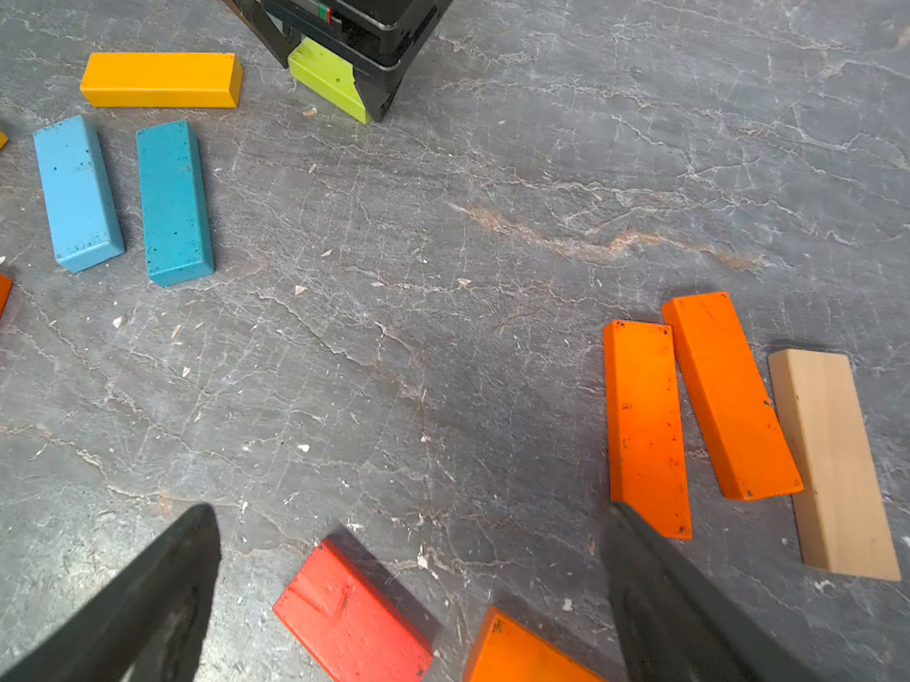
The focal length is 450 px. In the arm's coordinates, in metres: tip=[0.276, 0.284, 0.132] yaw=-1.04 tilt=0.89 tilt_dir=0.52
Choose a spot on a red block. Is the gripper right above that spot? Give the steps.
Red block: at (374, 654)
Spot straight below the gripper: (410, 521)
Offset right in the picture: about -0.014 m
Offset up in the picture: about -0.044 m
Picture right, in the arm's axes = (cos(yaw), sin(yaw)) = (cos(-1.04), sin(-1.04)) = (0.506, -0.862)
Picture up, in the arm's axes = (-sin(yaw), cos(yaw)) = (0.862, 0.506)
Move = offset right * picture right + offset up * picture up = -0.014 * (0.506, -0.862) + (-0.044) * (0.862, 0.506) = (-0.045, -0.010) m
Goal = tip + move = (0.276, 0.284) + (-0.045, -0.010) = (0.231, 0.274) m
Length of the move = sqrt((-0.045)^2 + (-0.010)^2) = 0.046 m
Lined up (within 0.02 m)? 0.046 >= 0.02, so no
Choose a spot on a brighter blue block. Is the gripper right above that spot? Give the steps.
Brighter blue block: at (174, 201)
Spot straight below the gripper: (410, 521)
Offset right in the picture: about -0.131 m
Offset up in the picture: about 0.146 m
Picture right, in the arm's axes = (cos(yaw), sin(yaw)) = (cos(-1.04), sin(-1.04)) = (0.506, -0.862)
Picture up, in the arm's axes = (-sin(yaw), cos(yaw)) = (0.862, 0.506)
Move = offset right * picture right + offset up * picture up = -0.131 * (0.506, -0.862) + 0.146 * (0.862, 0.506) = (0.060, 0.187) m
Goal = tip + move = (0.276, 0.284) + (0.060, 0.187) = (0.336, 0.471) m
Length of the move = sqrt(0.060^2 + 0.187^2) = 0.196 m
Lined up (within 0.02 m)? 0.196 >= 0.02, so no
